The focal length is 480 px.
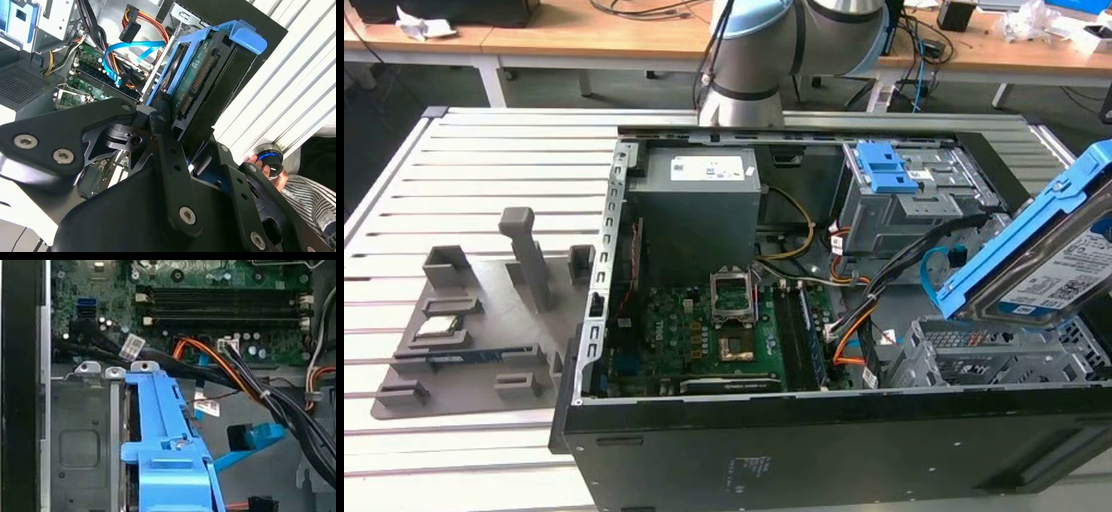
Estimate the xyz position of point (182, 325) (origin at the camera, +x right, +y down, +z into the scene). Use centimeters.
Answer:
(1.3, -5.3, 42.2)

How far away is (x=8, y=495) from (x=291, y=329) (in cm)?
29.7

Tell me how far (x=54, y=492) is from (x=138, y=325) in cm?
16.8

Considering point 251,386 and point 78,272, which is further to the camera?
point 78,272

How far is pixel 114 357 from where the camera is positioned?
363mm

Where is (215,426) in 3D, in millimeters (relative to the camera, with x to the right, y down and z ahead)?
(44, 38, 452)

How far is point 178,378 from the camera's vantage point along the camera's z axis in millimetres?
392

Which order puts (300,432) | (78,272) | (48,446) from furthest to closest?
(78,272) → (300,432) → (48,446)

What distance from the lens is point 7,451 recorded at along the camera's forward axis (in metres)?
0.256

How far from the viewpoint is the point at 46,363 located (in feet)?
0.885

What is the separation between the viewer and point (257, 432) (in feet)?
0.842

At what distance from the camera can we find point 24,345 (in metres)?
0.260

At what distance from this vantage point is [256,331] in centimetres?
43.7

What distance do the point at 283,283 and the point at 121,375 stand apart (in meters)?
0.231

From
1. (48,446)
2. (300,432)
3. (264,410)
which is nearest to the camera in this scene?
(48,446)

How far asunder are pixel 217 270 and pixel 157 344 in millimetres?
89

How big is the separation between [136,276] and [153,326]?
1.92 inches

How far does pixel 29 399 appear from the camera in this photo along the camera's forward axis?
0.259m

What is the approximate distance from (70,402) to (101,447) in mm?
50

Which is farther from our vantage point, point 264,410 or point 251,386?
point 264,410

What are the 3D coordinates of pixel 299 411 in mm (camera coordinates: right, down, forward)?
(99, 20, 371)

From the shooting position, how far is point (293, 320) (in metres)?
0.432
